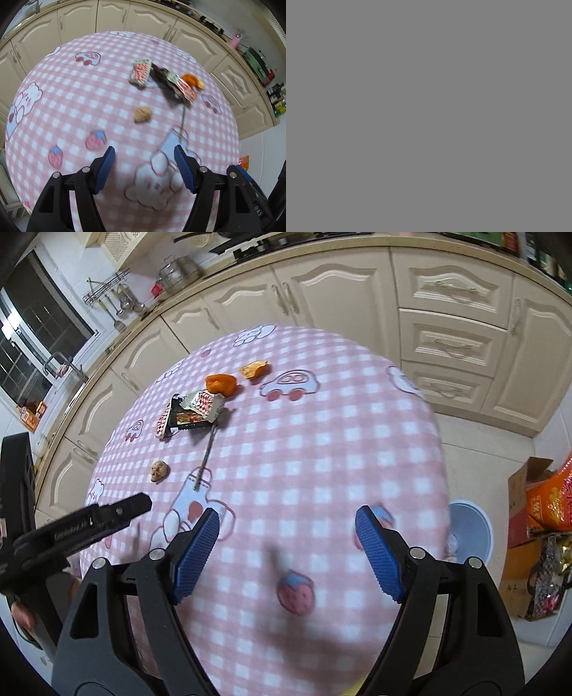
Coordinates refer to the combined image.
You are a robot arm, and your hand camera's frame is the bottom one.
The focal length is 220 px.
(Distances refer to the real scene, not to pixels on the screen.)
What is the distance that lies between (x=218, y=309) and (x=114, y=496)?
0.928 m

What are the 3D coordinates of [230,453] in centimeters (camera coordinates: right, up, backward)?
(-5.5, -0.2, -20.8)

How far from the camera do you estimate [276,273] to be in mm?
595

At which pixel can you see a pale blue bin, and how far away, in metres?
(469,532), 0.490 metres

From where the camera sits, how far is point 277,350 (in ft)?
0.898

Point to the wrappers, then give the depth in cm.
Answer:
[190, 412], 23.9 cm

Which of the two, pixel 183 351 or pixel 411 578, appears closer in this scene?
pixel 411 578

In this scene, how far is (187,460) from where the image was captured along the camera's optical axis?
22.8 cm

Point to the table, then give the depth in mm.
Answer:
[357, 446], 163 mm

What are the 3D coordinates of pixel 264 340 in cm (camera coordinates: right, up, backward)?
(-3.5, 16.7, -30.2)

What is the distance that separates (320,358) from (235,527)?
0.647ft

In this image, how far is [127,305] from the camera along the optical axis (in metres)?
1.078

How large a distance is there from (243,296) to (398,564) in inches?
38.45

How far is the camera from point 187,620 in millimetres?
133

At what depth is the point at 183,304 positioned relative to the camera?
2.785 ft

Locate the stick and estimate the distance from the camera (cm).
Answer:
(205, 457), 21.6 cm

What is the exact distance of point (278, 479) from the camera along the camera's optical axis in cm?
17.4

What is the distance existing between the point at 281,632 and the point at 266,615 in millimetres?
17

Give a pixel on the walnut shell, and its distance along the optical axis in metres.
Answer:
[159, 470], 0.222 metres

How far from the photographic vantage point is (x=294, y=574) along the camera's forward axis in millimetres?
131

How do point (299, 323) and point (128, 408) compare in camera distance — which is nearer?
point (299, 323)

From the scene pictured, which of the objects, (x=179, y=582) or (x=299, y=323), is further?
(x=299, y=323)
